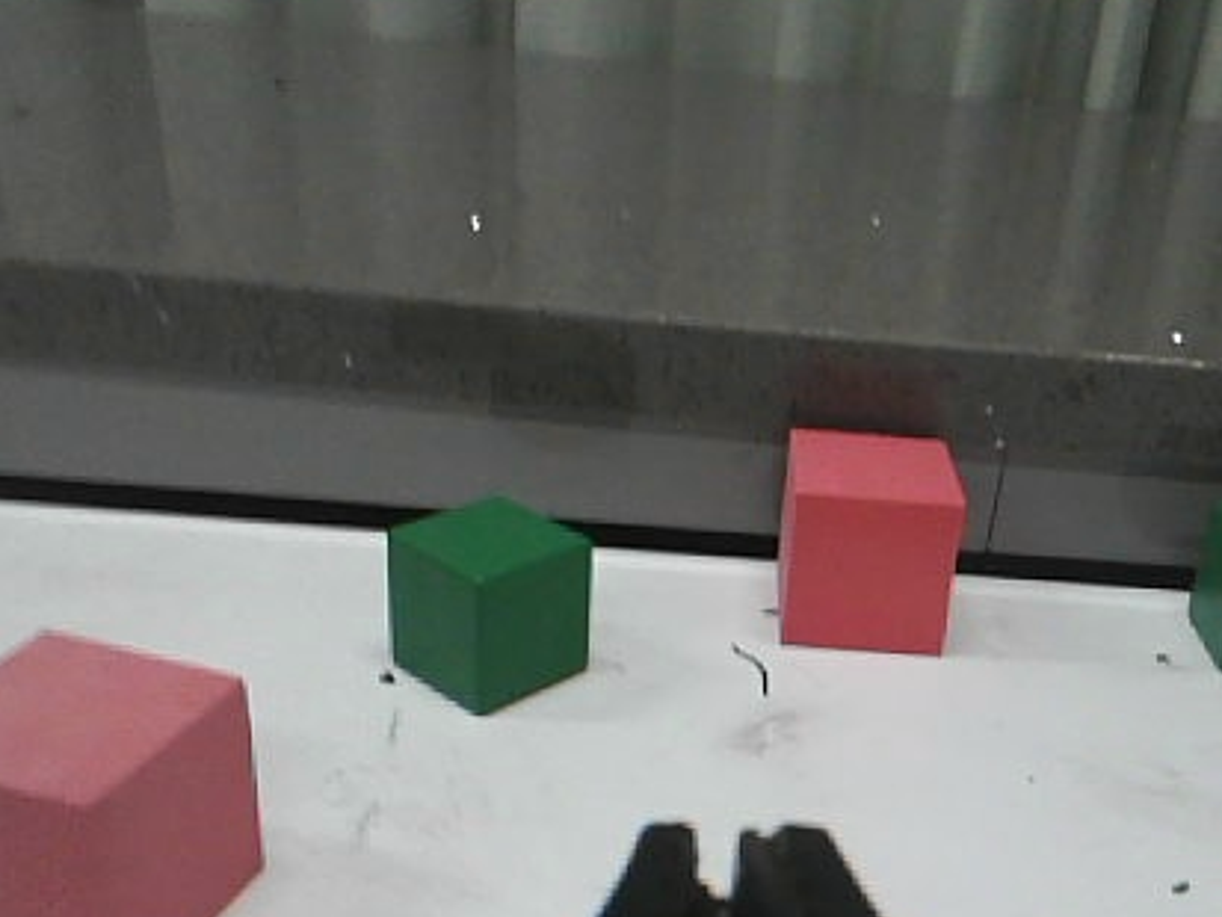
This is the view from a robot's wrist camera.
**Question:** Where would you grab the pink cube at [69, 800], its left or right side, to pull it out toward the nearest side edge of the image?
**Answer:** Left

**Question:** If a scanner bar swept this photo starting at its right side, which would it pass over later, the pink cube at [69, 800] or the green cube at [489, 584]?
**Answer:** The pink cube

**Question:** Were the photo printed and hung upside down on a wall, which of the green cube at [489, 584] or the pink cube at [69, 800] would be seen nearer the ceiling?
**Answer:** The pink cube

